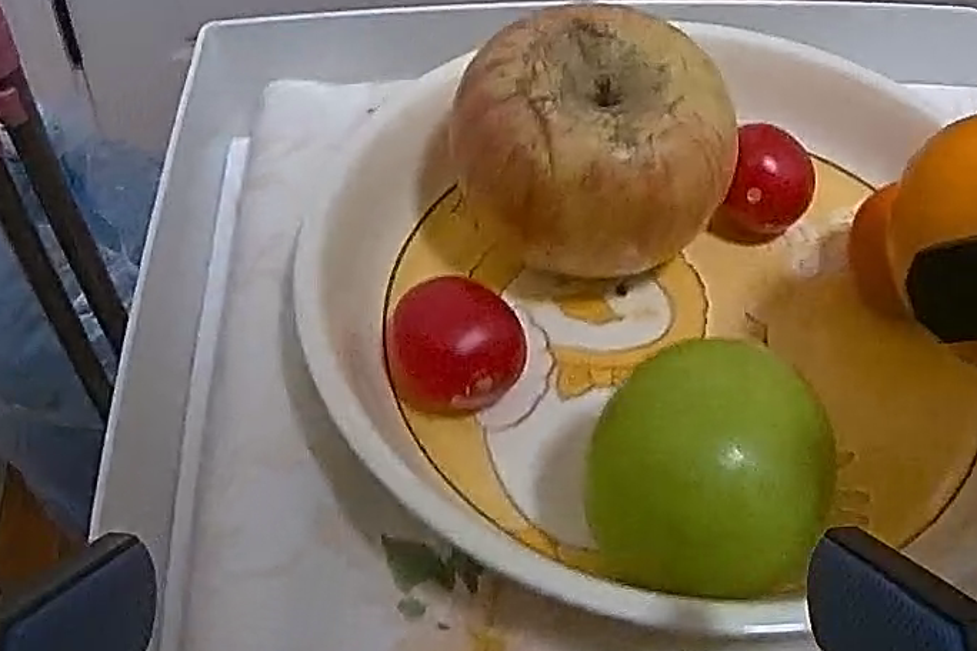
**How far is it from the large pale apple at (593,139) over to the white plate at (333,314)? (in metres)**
0.073

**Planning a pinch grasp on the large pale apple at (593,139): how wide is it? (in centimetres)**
7.0

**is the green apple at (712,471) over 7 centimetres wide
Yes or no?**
No

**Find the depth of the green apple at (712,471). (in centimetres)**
19.5

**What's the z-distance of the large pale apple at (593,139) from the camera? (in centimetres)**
24.5

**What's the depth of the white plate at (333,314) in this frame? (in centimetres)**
24.8

